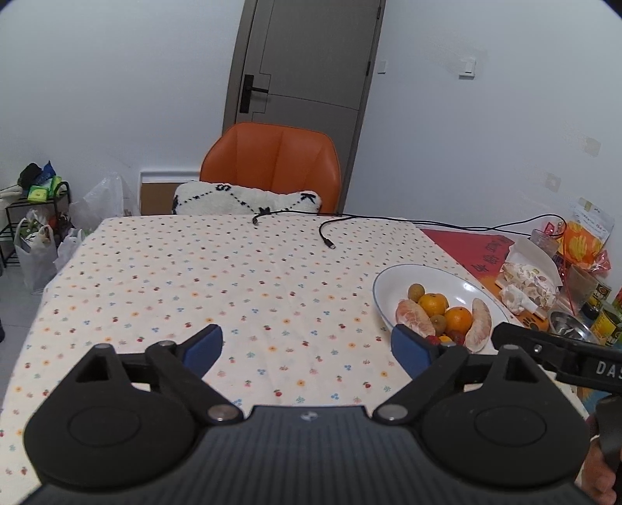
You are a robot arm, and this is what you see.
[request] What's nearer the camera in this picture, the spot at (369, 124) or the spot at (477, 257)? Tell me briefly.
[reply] The closer one is the spot at (477, 257).
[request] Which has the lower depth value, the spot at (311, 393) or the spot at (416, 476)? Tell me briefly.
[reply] The spot at (416, 476) is nearer.
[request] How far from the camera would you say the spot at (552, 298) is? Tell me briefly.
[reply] It's 39.7 centimetres away.
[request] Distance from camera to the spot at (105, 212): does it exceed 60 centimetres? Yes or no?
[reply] Yes
